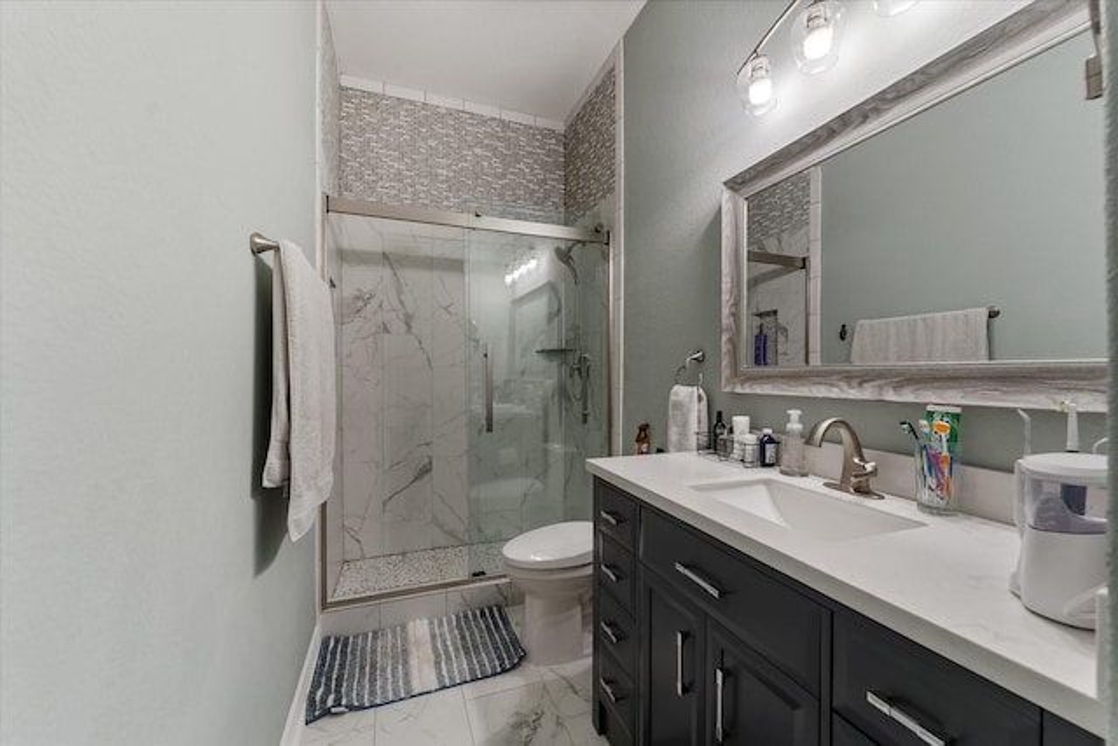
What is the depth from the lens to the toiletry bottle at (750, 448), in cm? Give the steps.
Opposite edges: (750, 432), (750, 467)
Physical size parallel to the image plane ≈ 10.5 cm
Size in the image = 467 − 432 = 35 px
Focal length ≈ 440 px
Depth = focal length × physical size ÷ size in the image = 440 × 10.5 ÷ 35 = 132.0 cm
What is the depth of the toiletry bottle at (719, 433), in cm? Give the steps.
Opposite edges: (722, 411), (713, 452)
Physical size parallel to the image plane ≈ 14.2 cm
Size in the image = √((722 − 713)² + (452 − 411)²) = 42 px
Depth = focal length × physical size ÷ size in the image = 440 × 14.2 ÷ 42 = 148.8 cm
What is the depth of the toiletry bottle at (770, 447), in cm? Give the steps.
Opposite edges: (769, 428), (769, 467)
Physical size parallel to the image plane ≈ 11.7 cm
Size in the image = 467 − 428 = 39 px
Depth = focal length × physical size ÷ size in the image = 440 × 11.7 ÷ 39 = 132.0 cm
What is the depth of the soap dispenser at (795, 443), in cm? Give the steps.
Opposite edges: (792, 408), (794, 476)
Physical size parallel to the image plane ≈ 18.4 cm
Size in the image = √((794 − 792)² + (476 − 408)²) = 68 px
Depth = focal length × physical size ÷ size in the image = 440 × 18.4 ÷ 68 = 119.1 cm
